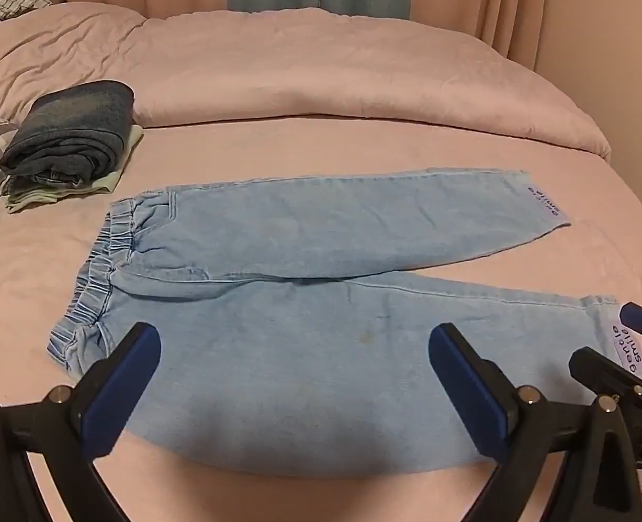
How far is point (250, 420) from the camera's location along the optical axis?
0.20 m

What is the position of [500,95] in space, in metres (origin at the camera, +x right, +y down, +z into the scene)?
(0.368, -0.320, 0.509)

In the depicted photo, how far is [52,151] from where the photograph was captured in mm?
291

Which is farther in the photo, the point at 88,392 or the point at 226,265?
the point at 226,265

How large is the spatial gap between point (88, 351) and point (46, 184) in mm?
286

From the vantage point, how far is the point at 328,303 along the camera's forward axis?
27.4cm

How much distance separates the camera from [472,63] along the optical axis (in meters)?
0.66

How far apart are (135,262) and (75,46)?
0.73 m

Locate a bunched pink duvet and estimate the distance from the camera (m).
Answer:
(298,70), 0.474 m

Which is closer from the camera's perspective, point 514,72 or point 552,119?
point 552,119

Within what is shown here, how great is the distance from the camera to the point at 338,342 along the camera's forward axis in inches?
9.92

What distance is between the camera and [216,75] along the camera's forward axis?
1.514 ft

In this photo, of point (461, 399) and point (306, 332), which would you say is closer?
point (461, 399)

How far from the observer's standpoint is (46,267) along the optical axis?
26.8 centimetres

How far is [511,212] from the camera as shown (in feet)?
1.24

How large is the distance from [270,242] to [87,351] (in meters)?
0.20

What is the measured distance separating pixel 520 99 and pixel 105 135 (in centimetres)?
75.0

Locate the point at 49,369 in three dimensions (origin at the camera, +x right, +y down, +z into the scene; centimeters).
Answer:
(-24.1, 10.5, 20.1)
